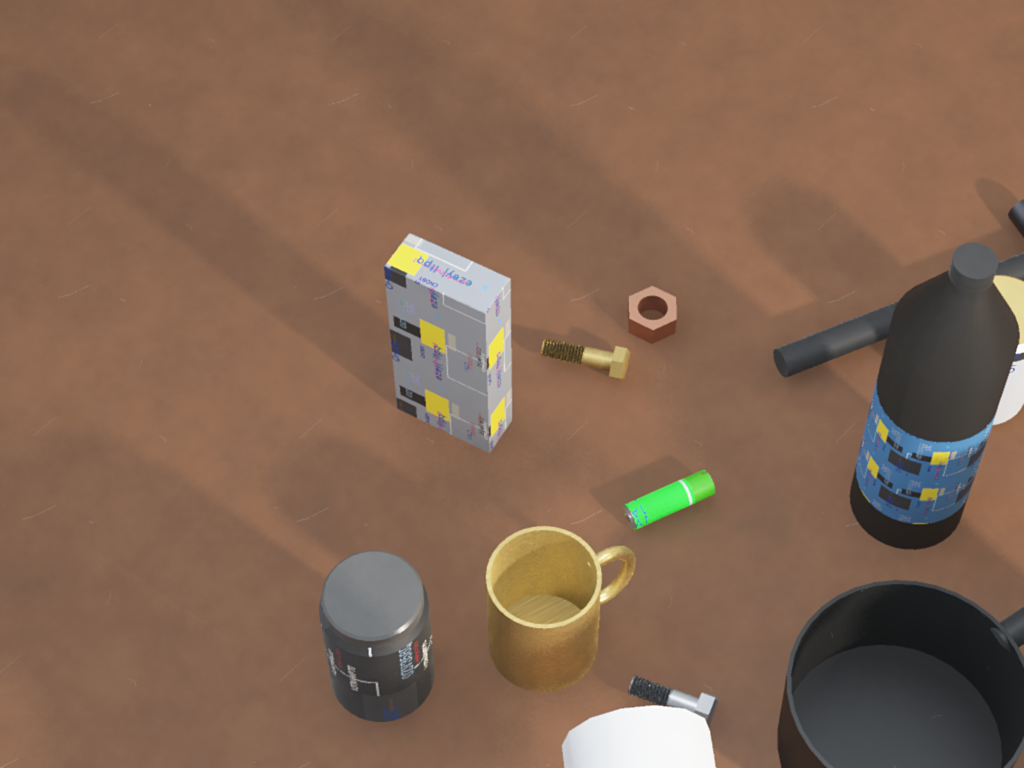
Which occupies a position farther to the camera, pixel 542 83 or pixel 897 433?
pixel 542 83

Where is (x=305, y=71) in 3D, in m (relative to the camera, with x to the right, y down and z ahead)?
(-0.185, -0.280, 1.919)

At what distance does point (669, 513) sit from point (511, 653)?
0.189 metres

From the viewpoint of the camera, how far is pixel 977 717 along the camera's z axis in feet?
5.123

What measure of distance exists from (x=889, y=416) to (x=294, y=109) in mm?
649

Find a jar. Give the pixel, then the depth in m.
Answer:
(377,636), 1.459 m

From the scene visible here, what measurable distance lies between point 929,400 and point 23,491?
705 mm

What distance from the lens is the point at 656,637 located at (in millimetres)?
1604

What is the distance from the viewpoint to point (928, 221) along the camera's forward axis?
5.972 ft

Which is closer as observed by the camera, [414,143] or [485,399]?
[485,399]

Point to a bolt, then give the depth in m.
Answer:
(589, 356), 1.722 m

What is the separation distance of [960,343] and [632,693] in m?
0.355

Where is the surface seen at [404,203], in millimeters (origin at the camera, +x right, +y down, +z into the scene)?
(-92, -155, 1835)

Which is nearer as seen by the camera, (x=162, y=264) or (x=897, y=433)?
(x=897, y=433)

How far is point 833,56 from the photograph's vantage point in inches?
75.78

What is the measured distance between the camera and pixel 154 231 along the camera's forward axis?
5.971ft

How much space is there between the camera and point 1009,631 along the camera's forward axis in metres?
1.499

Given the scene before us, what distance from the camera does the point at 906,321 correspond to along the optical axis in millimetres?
1461

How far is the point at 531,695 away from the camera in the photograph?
1.578 m
